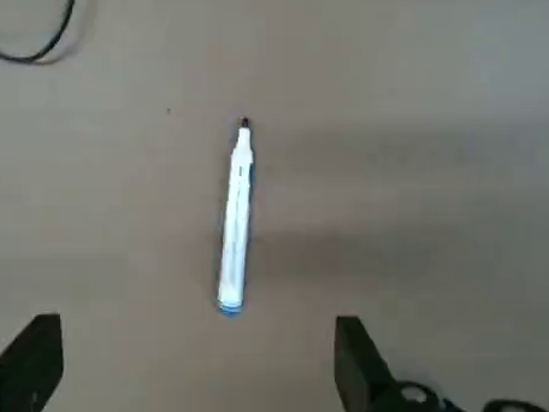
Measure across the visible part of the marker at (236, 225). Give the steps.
Actual size ≈ 14.0 cm
Edge pixels: (229, 315), (245, 118)
Size in pixels = √((245 − 229)² + (315 − 118)²) = 198 px
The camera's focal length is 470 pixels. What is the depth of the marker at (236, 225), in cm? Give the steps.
Depth = focal length × actual size ÷ size in pixels = 470 × 14.0 ÷ 198 = 33.2 cm
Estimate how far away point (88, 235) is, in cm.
33.2
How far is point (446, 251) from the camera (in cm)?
32.7
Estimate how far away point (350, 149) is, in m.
0.323
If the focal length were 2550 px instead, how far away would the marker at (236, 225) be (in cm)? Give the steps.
Depth = focal length × actual size ÷ size in pixels = 2550 × 14.0 ÷ 198 = 180.3 cm
